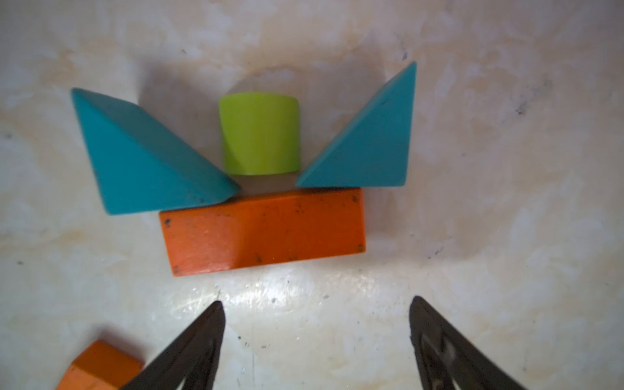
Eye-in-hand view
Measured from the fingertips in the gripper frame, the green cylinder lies 2 cm to the left, 7 cm up and 3 cm forward.
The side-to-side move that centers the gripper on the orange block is 2 cm to the left.
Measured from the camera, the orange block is 10 cm away.
